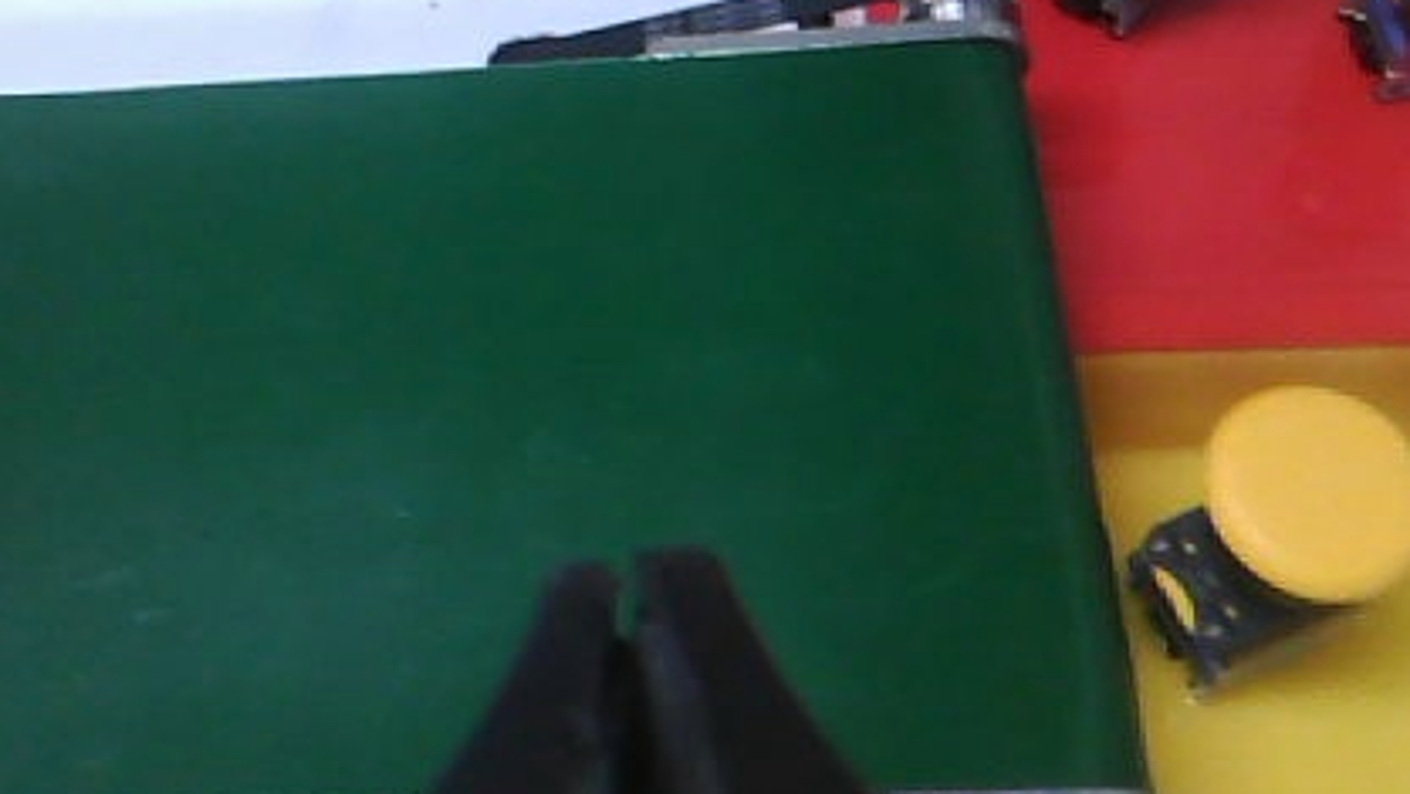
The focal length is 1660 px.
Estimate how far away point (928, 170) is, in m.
0.33
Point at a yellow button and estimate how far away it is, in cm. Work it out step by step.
Location: (1317, 484)
Edges: (1320, 390), (1320, 599)
Size in the image = 599 - 390 = 209 px
True size: about 3.6 cm
Depth = focal length * true size / size in the image = 1660 * 3.6 / 209 = 28.6 cm
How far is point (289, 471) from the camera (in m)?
0.31
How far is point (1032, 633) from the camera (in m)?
0.28
